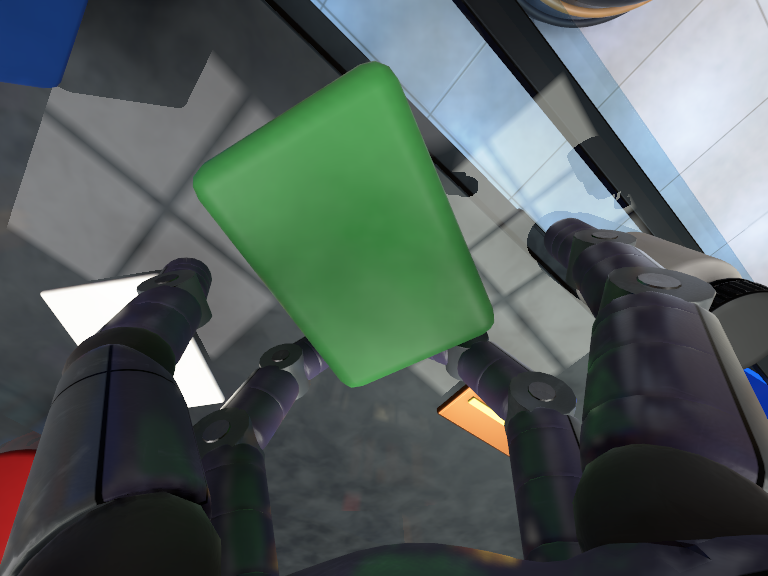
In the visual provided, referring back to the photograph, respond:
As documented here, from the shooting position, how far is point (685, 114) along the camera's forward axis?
0.988m

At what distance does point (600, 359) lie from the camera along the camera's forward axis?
62 mm

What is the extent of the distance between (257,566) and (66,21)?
0.814 feet

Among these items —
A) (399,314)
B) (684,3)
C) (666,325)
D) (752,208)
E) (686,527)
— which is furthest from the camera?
(752,208)

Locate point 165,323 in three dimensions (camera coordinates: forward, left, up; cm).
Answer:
(9.2, 6.5, -1.1)

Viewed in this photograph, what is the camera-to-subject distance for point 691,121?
99.8 cm

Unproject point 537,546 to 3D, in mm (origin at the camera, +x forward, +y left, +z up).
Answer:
(72, -36, -60)

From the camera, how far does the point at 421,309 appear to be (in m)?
0.110

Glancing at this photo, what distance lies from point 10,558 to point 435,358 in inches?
5.11

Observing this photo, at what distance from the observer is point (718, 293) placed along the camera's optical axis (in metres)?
0.157

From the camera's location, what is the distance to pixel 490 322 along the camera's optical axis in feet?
0.381

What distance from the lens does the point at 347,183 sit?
0.090 m

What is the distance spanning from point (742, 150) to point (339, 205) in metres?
1.622

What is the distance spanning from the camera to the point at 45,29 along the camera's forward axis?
0.479ft

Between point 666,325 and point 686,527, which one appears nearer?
point 686,527

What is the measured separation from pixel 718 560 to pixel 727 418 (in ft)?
0.080

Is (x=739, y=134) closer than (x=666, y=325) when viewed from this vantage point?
No

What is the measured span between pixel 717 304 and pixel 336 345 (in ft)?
0.618

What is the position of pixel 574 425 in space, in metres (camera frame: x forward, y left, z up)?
(0.094, -0.058, -0.042)

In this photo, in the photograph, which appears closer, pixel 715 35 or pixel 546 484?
pixel 546 484

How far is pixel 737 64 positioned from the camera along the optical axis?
3.061 ft

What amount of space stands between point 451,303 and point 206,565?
0.090 metres

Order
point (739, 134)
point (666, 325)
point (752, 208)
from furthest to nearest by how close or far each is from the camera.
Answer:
point (752, 208)
point (739, 134)
point (666, 325)
